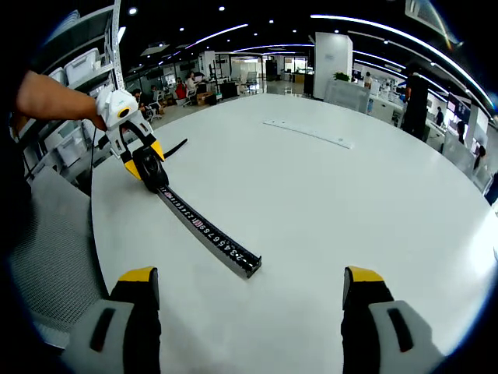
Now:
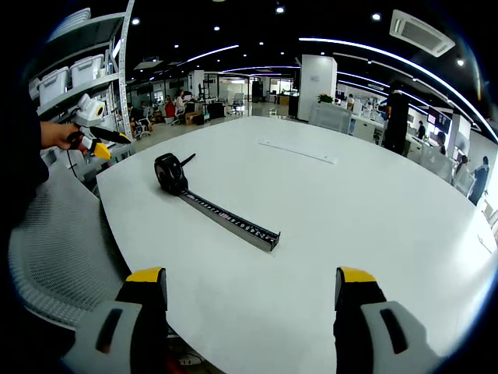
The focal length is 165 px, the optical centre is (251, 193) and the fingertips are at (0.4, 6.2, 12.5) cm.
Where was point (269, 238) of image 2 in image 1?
[247, 262]
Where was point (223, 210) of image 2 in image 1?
[198, 215]
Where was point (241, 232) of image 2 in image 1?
[214, 248]
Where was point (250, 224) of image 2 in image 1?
[226, 238]
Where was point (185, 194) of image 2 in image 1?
[163, 191]
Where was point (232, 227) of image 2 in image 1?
[204, 240]
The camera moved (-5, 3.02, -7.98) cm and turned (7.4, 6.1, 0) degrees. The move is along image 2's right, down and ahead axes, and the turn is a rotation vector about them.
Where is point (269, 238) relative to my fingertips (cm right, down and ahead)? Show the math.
In image 1: (247, 262)
Lens distortion: small
Corrected for the turn = (247, 262) rotated by (-7.4, -6.1, 0) degrees = (228, 289)
Disparity in y = 289 − 238 = 51 px
Pixels from centre = 289 − 193 = 96 px
Depth = (focal length × move down − pixels from centre × move ahead) ÷ disparity = (165 × 3.02 − 96 × (-7.98)) ÷ 51 = (498.3 − (-766.08)) ÷ 51 = 1264.38 ÷ 51 = 24.8 cm
Right of the camera ≈ 2.8 cm
Down from the camera ≈ 6.9 cm
From the fingertips = (right, down, depth) − fingertips = (2.8, 6.9, 24.8) − (0.4, 6.2, 12.5) = (2.4, 0.7, 12.3) cm
Between the fingers? no
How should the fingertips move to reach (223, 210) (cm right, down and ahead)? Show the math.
In image 1: (198, 215)
Lens distortion: small
Corrected for the turn = (198, 215) rotated by (-7.4, -6.1, 0) degrees = (176, 239)
Disparity in x = 176 − 223 = -47 px
Pixels from centre = 176 − 251 = -75 px
Depth = (focal length × move right − pixels from centre × move ahead) ÷ disparity = (165 × (-5) − (-75) × (-7.98)) ÷ (-47) = (-825 − 598.5) ÷ (-47) = -1423.5 ÷ (-47) = 30.3 cm
Right of the camera = (x − centre x) × depth ÷ focal length = (223 − 251) × 30.3 ÷ 165 = -5.1 cm
Down from the camera = (y − centre y) × depth ÷ focal length = (210 − 193) × 30.3 ÷ 165 = 3.1 cm
From the fingertips = (right, down, depth) − fingertips = (-5.1, 3.1, 30.3) − (0.4, 6.2, 12.5) = (-5.5, -3.1, 17.8) cm
Between the fingers? no
